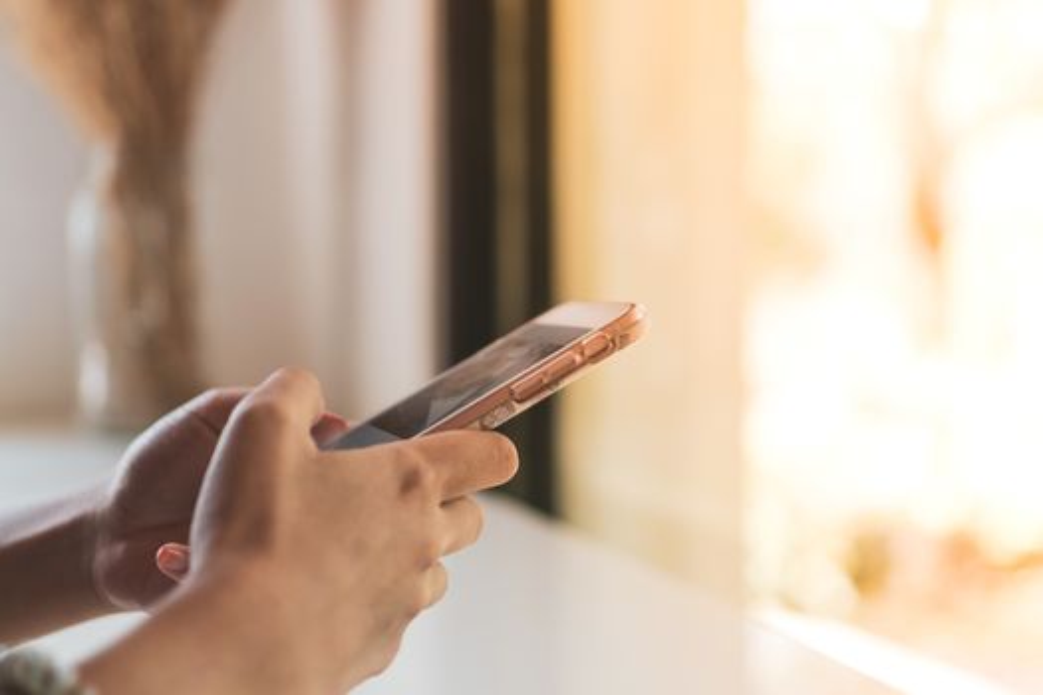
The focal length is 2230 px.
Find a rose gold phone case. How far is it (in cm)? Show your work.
Pixel: (549, 372)
Opposite edges: (426, 433), (644, 316)
Size in the image = √((644 - 426)² + (433 - 316)²) = 247 px
Real size ≈ 7.4 cm
Distance from the camera = focal length × real size / size in the image = 2230 × 7.4 / 247 = 66.8 cm
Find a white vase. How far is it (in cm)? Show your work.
Pixel: (132, 290)
Opposite edges: (130, 157), (134, 427)
Size in the image = √((134 - 130)² + (427 - 157)²) = 270 px
Real size ≈ 18.1 cm
Distance from the camera = focal length × real size / size in the image = 2230 × 18.1 / 270 = 149.5 cm
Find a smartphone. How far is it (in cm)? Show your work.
Pixel: (509, 374)
Opposite edges: (330, 445), (640, 310)
Size in the image = √((640 - 330)² + (445 - 310)²) = 338 px
Real size ≈ 10.3 cm
Distance from the camera = focal length × real size / size in the image = 2230 × 10.3 / 338 = 68.0 cm
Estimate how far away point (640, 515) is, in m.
1.177
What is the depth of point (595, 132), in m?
1.203
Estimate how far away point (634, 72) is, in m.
1.149
